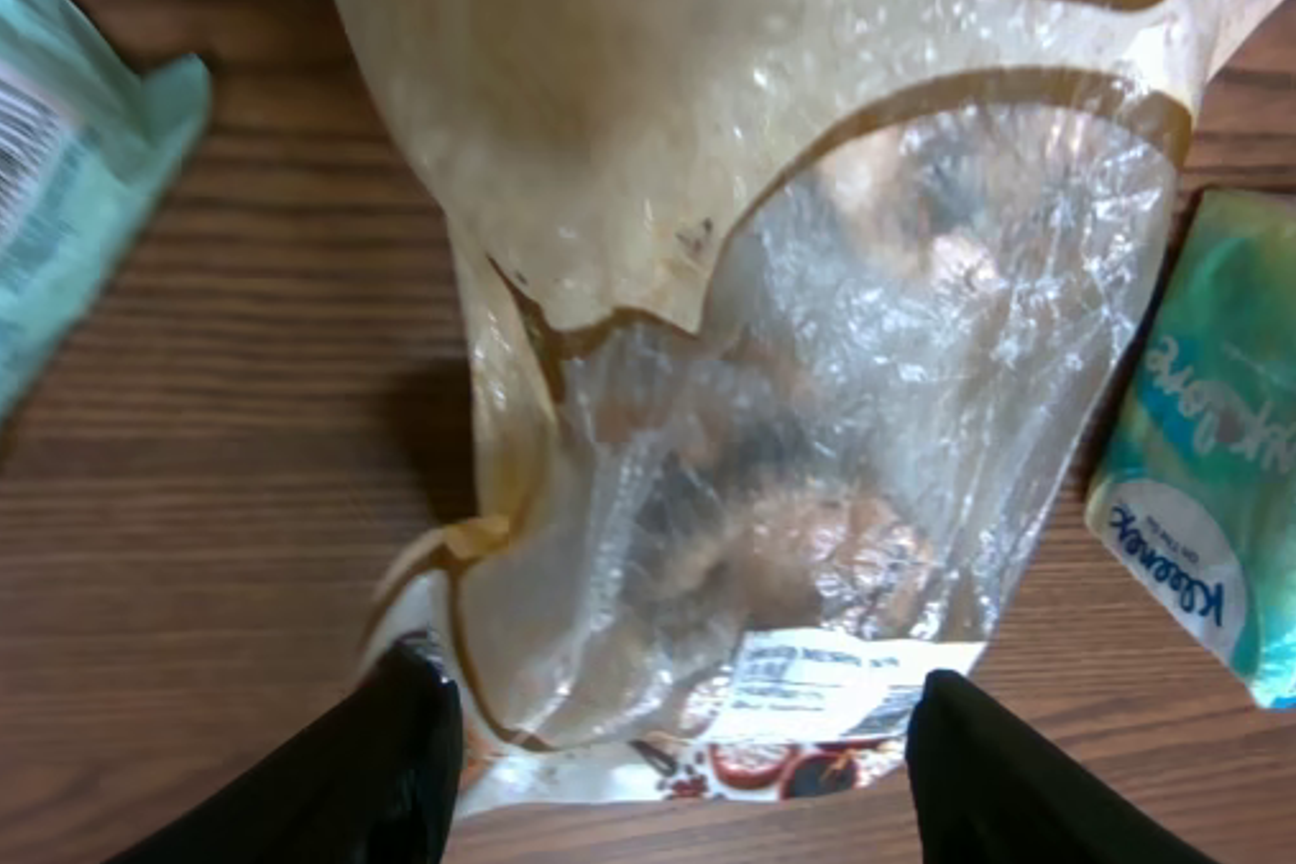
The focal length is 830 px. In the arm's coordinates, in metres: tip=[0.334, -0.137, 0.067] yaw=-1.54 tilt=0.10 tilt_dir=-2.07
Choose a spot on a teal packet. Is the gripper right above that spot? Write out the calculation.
Teal packet: at (1294, 479)
Where the gripper would land: (647, 500)
Gap right in the image ≈ 0.101 m
Gap up in the image ≈ 0.005 m
Image right, in the arm's axes = (cos(yaw), sin(yaw)) = (cos(-1.54), sin(-1.54)) = (0.031, -1.000)
Image up, in the arm's axes = (-sin(yaw), cos(yaw)) = (1.000, 0.031)
Move = gap right · image right + gap up · image up = 0.101 · (0.031, -1.000) + 0.005 · (1.000, 0.031) = (0.008, -0.101) m
Goal = tip + move = (0.334, -0.137) + (0.008, -0.101) = (0.342, -0.238) m
Length of the move = √(0.008² + (-0.101)²) = 0.101 m
Lined up (within 0.02 m)? 0.101 ≥ 0.02, so no
